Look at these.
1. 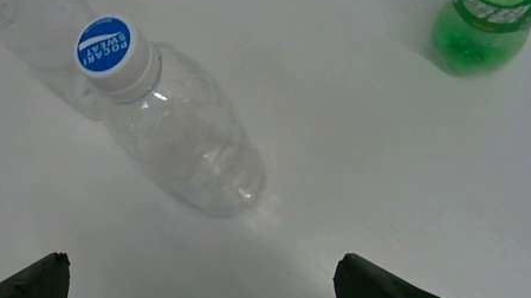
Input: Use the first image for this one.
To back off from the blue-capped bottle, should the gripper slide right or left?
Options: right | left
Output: right
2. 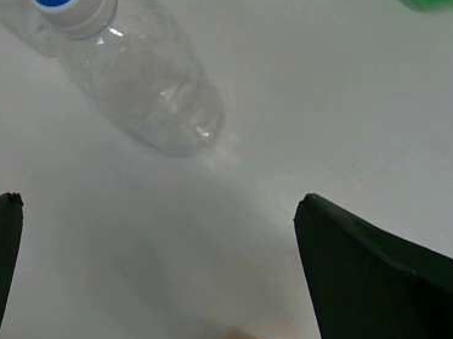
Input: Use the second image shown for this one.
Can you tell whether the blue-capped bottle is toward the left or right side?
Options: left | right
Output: left
